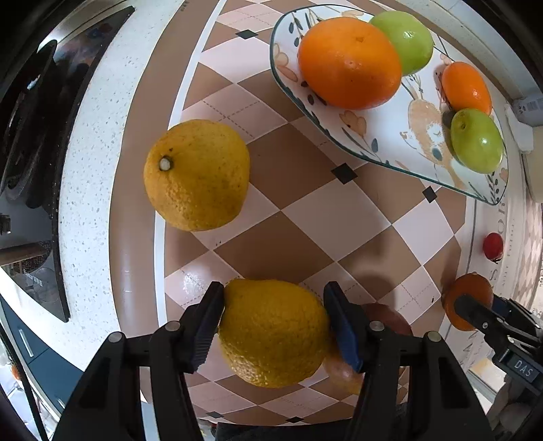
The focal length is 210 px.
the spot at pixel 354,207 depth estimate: 0.133 meters
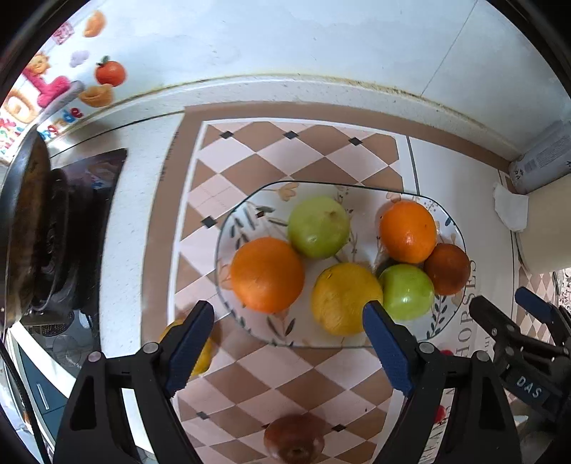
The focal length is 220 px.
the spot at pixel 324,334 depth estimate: 0.192 meters
